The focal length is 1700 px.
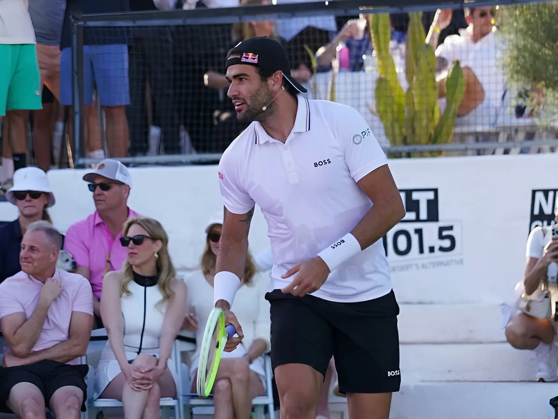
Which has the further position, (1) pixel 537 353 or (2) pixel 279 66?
(1) pixel 537 353

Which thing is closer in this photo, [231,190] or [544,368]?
[231,190]

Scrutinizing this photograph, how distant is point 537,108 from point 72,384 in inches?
203

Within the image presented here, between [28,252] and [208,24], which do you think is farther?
[208,24]

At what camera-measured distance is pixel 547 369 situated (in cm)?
1192

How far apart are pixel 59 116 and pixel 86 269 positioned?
12.7 feet

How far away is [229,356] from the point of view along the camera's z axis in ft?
35.5

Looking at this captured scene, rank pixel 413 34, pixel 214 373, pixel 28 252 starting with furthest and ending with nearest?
1. pixel 413 34
2. pixel 28 252
3. pixel 214 373

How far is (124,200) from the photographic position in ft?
41.8

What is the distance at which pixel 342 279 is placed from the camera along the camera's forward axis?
7.20 meters

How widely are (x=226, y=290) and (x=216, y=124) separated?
7.22m

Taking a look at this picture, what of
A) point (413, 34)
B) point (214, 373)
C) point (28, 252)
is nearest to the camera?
point (214, 373)

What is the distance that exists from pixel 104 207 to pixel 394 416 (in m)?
2.68

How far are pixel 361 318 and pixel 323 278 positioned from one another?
67 cm

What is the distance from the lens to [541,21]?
1371 cm

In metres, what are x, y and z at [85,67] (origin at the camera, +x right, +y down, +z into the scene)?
(-1.62, -1.19, 14.26)

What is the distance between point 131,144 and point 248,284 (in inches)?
130

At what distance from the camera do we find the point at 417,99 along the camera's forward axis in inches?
554

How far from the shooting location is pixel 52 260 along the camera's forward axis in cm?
1088

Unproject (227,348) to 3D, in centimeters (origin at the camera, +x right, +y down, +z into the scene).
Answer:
(-21, 58, 709)

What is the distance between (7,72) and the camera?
552 inches

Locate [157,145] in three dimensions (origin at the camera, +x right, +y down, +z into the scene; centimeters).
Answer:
(-103, -54, 1439)

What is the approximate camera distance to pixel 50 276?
1094 cm
